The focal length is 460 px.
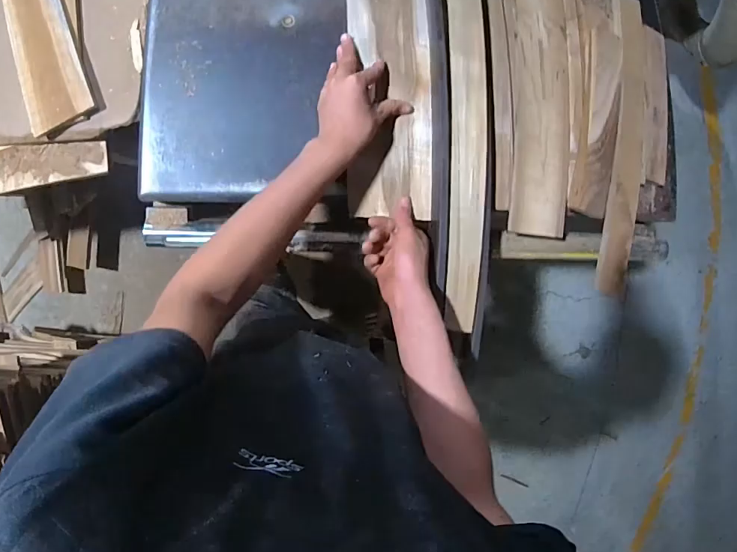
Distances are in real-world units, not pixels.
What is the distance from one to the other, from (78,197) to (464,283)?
3.469 ft

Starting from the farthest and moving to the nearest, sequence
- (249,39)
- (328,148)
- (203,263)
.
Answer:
(249,39), (328,148), (203,263)

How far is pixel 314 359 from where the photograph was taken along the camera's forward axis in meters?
0.432

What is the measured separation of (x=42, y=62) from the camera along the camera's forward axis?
49.8 cm

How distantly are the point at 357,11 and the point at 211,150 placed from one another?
285mm

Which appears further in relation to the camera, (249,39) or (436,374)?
(249,39)

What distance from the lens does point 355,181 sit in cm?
59.2

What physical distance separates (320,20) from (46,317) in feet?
4.300

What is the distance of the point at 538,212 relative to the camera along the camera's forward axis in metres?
0.621

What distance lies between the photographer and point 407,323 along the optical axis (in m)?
0.540

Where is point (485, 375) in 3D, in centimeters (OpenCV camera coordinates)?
(42.1, 34.4, 156.3)

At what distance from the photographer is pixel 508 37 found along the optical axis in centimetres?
59.1

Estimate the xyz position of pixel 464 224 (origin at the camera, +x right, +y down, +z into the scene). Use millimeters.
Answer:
(127, -66, 593)

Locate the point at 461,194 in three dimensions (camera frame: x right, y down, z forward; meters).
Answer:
(0.124, -0.104, 0.588)

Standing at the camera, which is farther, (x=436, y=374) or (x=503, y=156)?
(x=503, y=156)

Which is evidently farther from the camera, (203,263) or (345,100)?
(345,100)

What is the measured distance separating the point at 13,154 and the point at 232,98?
1.245ft

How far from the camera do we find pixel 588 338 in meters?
1.627

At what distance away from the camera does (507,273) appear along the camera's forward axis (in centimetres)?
155.1

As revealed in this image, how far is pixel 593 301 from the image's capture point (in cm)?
158.8

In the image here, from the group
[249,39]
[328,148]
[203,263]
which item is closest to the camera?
[203,263]

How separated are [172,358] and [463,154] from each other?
443mm

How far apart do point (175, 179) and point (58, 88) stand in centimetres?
23.5
